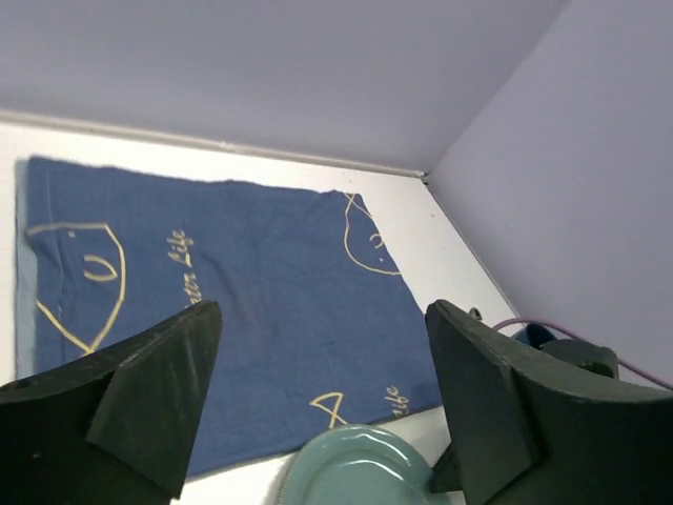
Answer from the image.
[INFO] the plate at 355,463 L/R of the fingertips: Right.
[INFO] the cloth at 326,349 forward separation from the fingertips along the tool axis: 16 cm.
[INFO] forward TCP travel left to the plate at 355,463: 3 cm.
